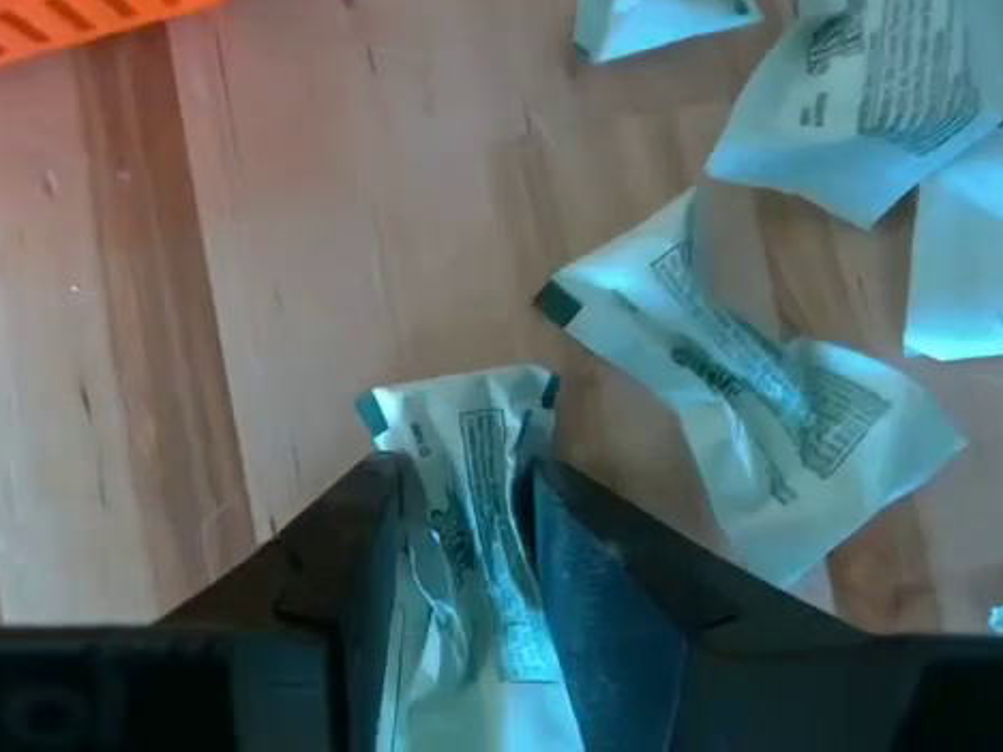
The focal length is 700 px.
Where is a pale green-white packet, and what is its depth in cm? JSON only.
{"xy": [817, 431], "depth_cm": 10.3}
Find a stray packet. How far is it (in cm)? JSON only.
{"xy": [873, 95], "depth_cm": 9.6}
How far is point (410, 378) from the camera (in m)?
0.111
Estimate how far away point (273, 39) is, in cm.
11.3
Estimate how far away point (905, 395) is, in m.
0.098
